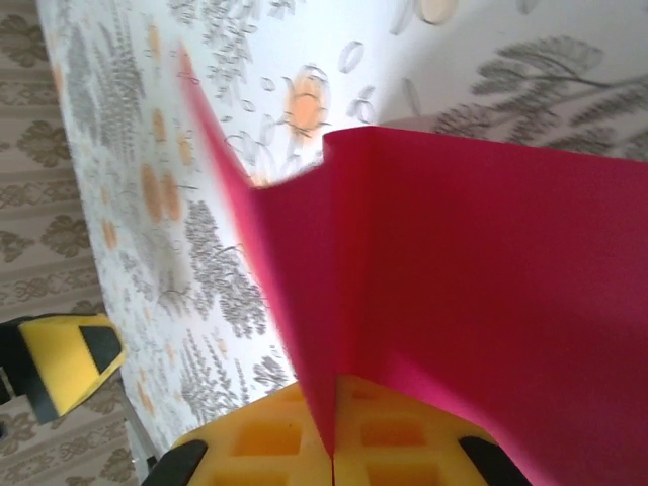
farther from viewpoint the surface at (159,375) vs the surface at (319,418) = the surface at (159,375)
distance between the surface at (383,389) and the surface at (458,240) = 34 millimetres
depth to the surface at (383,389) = 80 millimetres
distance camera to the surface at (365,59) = 93 millimetres
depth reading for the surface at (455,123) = 79 millimetres
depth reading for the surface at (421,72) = 82 millimetres
